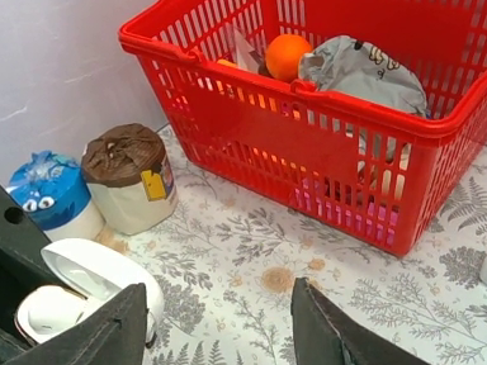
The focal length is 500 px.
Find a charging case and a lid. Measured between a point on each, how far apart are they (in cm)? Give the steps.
Charging case: pixel (91, 270), depth ≈ 17.3 cm
Lid: pixel (47, 186), depth ≈ 67.7 cm
Difference across the image ≈ 20.8 cm
Depth difference = 67.7 − 17.3 = 50.4 cm
Total distance = √(difference across the image² + depth difference²) = √(20.8² + 50.4²) = 54.5 cm
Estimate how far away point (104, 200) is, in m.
0.692
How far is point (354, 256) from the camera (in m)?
0.643
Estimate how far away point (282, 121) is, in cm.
56.3
